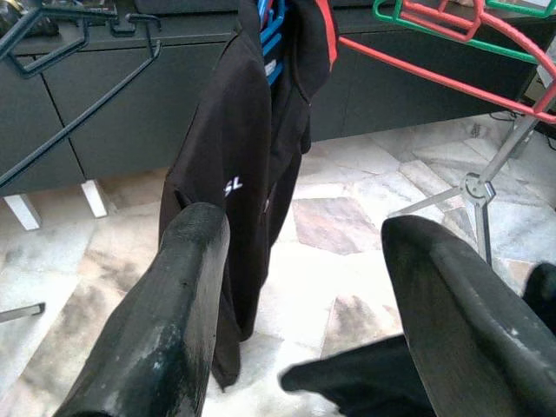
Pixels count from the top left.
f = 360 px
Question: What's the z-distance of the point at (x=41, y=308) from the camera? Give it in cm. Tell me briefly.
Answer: 84.9 centimeters or so.

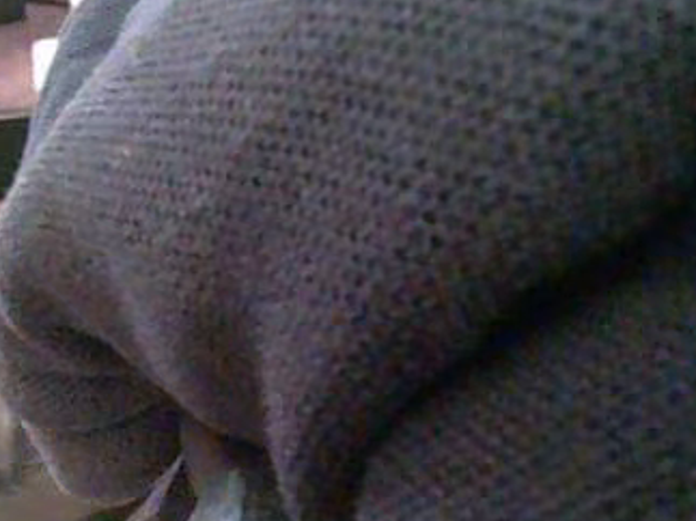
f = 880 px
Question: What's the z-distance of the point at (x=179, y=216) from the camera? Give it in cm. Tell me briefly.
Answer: 6.3 centimeters or so.

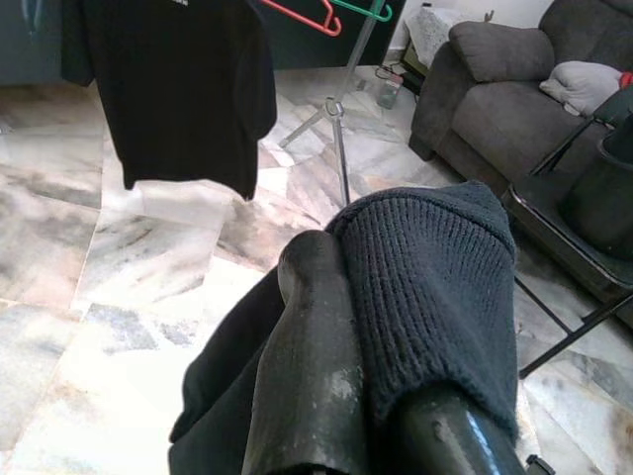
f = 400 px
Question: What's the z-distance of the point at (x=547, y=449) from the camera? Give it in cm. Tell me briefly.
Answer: 105.9 centimeters or so.

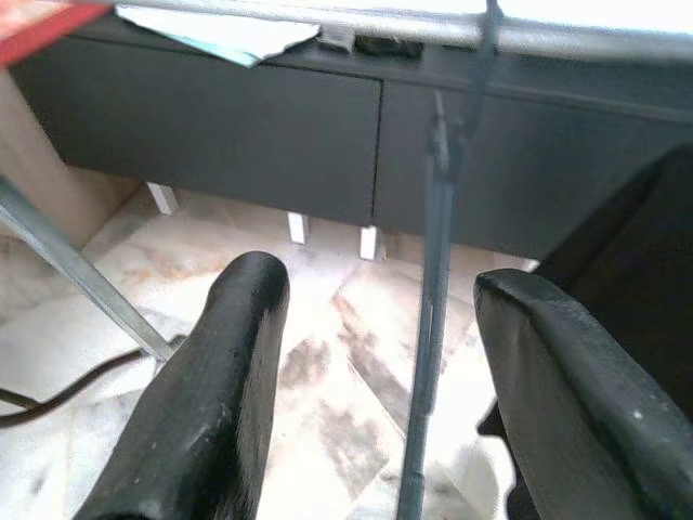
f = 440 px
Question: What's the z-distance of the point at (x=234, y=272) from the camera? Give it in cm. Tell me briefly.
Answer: 10.1 centimeters or so.

